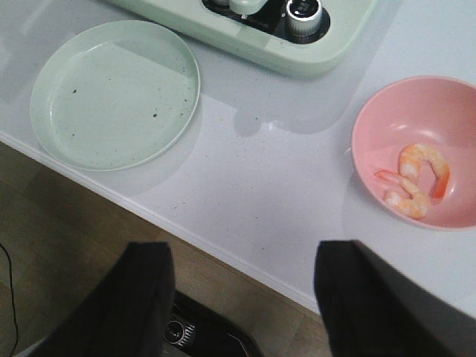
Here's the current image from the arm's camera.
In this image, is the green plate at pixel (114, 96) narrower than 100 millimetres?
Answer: no
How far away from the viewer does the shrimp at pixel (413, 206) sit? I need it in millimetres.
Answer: 316
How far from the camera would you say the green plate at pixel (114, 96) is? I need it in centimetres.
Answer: 40.8
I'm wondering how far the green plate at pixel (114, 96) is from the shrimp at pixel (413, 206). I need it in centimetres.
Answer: 32.1
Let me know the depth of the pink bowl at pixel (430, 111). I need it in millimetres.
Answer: 335
